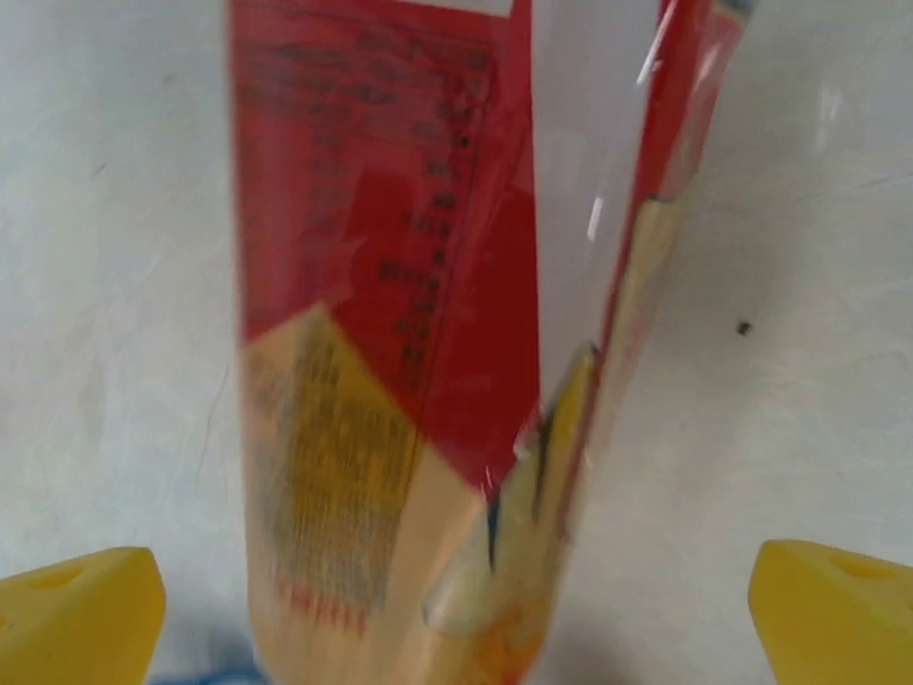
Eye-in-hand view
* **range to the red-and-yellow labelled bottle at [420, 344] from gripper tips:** 41 mm
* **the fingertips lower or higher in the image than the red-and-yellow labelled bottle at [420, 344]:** lower
